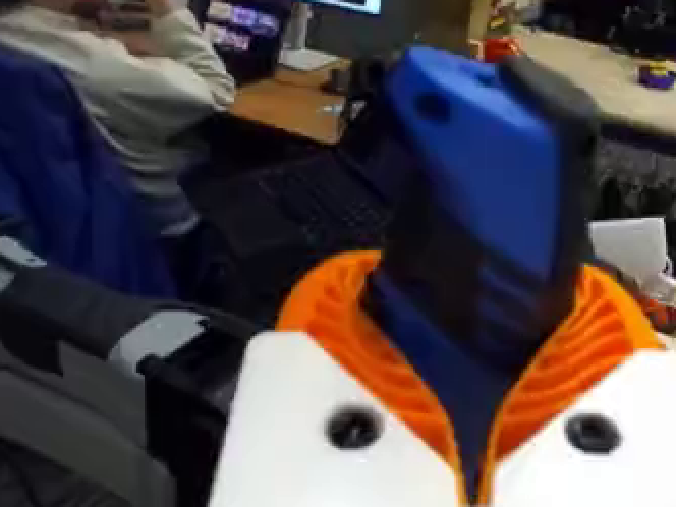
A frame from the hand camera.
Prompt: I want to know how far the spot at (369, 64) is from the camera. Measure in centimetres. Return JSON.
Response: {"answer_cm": 174.7}

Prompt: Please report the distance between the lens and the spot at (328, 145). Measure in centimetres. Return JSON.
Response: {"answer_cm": 160.7}

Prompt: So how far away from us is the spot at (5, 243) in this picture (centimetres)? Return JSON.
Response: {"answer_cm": 51.5}

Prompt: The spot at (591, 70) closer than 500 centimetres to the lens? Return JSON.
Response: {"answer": true}

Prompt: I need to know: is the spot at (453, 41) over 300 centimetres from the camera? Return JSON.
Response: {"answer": false}

